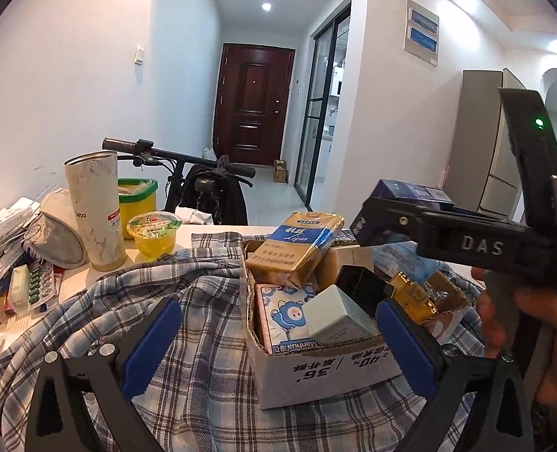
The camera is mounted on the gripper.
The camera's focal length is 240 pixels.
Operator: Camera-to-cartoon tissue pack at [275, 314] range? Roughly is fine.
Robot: 16 centimeters
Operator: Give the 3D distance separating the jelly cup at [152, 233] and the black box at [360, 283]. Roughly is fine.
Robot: 27 centimeters
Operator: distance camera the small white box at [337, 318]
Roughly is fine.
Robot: 13 centimeters
